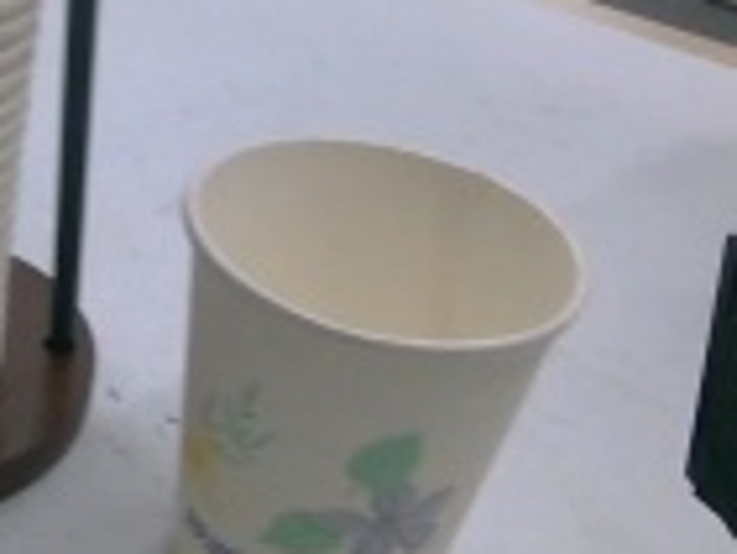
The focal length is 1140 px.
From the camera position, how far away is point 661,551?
0.275 meters

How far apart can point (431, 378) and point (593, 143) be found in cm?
33.8

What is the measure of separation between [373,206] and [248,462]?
61 mm

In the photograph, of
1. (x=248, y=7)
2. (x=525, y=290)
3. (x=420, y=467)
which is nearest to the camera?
(x=420, y=467)

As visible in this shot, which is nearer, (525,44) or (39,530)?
(39,530)

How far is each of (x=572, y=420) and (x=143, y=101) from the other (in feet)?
0.703

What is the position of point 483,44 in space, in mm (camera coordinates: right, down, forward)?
(55, -117, 587)

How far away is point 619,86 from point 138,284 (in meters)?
0.322

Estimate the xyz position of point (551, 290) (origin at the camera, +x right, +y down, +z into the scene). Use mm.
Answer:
(30, 2, 203)

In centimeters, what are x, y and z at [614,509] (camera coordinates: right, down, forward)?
(5.7, 5.5, 28.3)

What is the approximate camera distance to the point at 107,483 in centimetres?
24.7

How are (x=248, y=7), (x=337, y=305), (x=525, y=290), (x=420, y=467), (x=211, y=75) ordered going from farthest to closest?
(x=248, y=7) > (x=211, y=75) > (x=337, y=305) > (x=525, y=290) > (x=420, y=467)

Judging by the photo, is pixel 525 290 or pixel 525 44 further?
pixel 525 44

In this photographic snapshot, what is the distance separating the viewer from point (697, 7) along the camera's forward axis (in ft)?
11.001

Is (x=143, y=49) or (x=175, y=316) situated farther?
(x=143, y=49)

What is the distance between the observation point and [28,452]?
0.237m

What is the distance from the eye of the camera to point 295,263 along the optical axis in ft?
0.745

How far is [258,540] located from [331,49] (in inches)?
14.32

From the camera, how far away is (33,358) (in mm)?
261

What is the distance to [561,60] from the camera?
59.0cm

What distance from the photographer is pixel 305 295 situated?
23.1 cm

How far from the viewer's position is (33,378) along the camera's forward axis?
0.834 feet

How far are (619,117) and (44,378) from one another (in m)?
0.342
